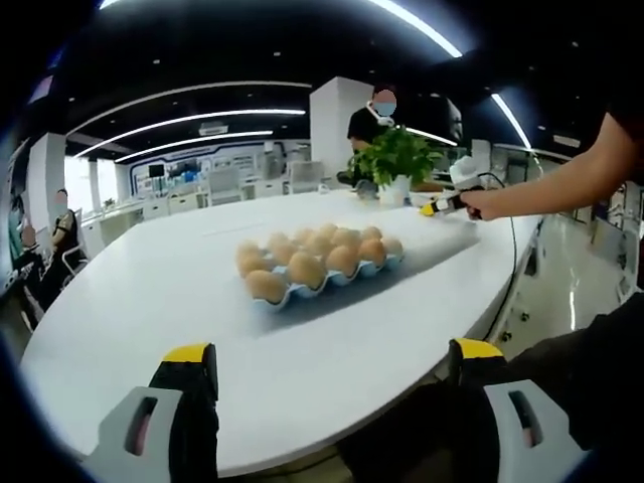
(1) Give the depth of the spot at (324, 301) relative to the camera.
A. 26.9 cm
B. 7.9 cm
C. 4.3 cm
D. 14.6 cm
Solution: A
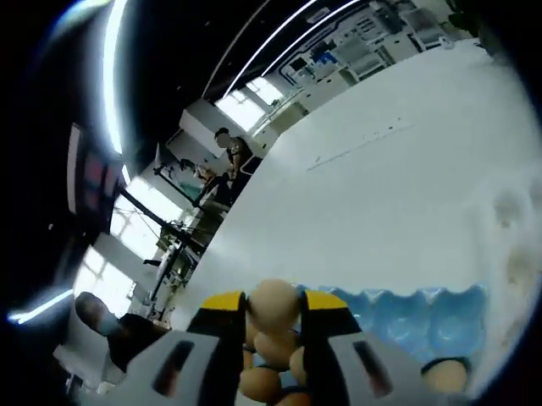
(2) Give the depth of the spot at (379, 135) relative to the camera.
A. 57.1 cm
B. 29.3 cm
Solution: B
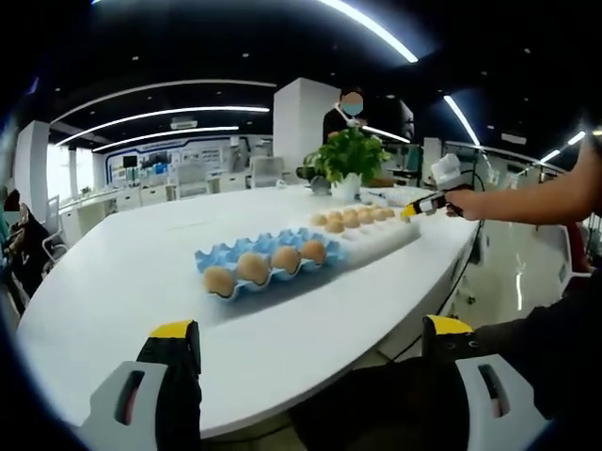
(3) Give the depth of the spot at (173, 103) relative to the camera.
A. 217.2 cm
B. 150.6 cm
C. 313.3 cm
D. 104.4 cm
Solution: C
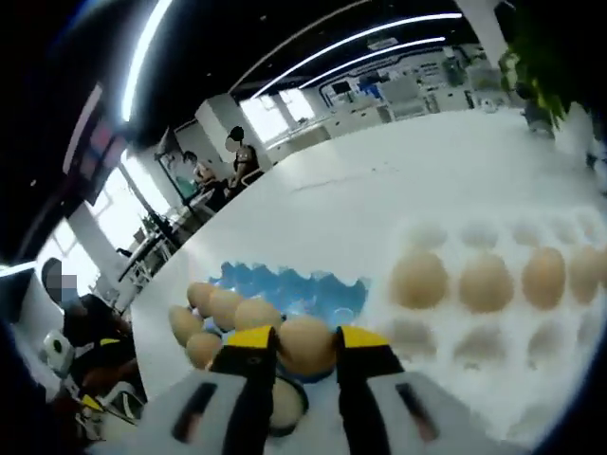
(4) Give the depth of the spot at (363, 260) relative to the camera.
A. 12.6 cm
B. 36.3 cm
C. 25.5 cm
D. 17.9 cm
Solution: C
